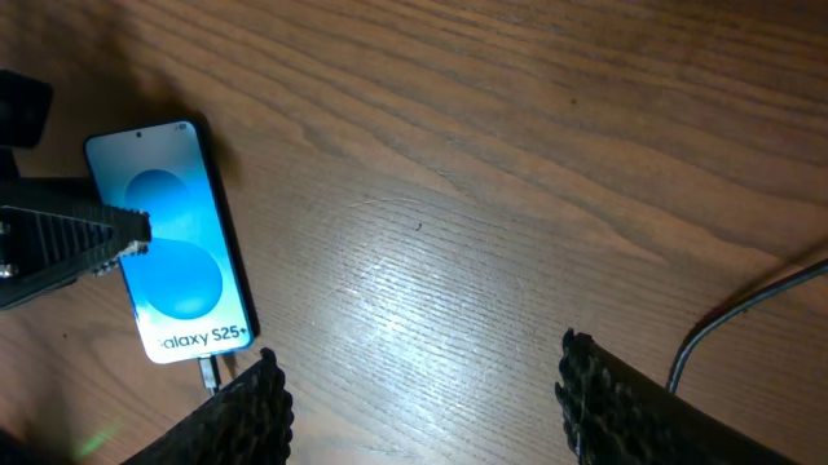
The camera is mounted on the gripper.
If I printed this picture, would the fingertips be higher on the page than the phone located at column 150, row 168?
no

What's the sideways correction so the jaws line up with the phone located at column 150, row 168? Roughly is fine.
left 161 millimetres

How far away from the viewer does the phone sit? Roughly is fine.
258 millimetres

